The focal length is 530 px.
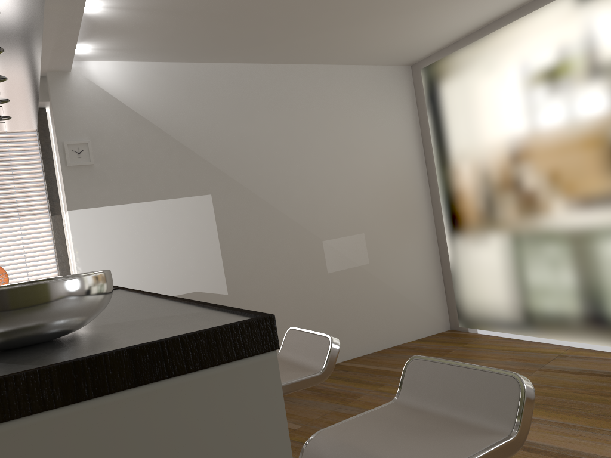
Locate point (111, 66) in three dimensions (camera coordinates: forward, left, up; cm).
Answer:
(407, 149, 125)

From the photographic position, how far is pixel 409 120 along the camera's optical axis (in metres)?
5.39

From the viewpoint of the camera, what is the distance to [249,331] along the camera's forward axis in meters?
0.79

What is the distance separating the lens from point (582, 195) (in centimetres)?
397

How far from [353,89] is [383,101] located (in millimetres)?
356

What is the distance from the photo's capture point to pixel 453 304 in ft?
17.6

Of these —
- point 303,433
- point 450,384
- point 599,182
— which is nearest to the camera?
point 450,384

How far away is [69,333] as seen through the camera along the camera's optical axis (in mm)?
918

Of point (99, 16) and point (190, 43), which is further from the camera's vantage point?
point (190, 43)

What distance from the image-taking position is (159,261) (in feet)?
13.6

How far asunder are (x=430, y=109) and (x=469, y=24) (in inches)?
38.0

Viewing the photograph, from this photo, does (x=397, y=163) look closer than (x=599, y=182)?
No

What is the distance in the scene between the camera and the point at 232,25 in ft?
12.3

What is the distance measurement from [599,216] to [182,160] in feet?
10.5

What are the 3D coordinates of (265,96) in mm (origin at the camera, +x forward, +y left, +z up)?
(4663, 350, 1170)

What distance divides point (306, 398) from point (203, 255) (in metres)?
1.38

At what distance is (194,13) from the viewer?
345cm

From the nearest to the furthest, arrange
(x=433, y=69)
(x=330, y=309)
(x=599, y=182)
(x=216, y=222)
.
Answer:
(x=599, y=182)
(x=216, y=222)
(x=330, y=309)
(x=433, y=69)

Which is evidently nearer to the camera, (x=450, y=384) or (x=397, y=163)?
(x=450, y=384)

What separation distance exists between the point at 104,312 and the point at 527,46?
4054 millimetres

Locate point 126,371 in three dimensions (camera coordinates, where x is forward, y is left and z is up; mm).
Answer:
(702, 237, -189)

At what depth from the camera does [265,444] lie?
2.59 ft

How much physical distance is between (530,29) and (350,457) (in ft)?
13.1
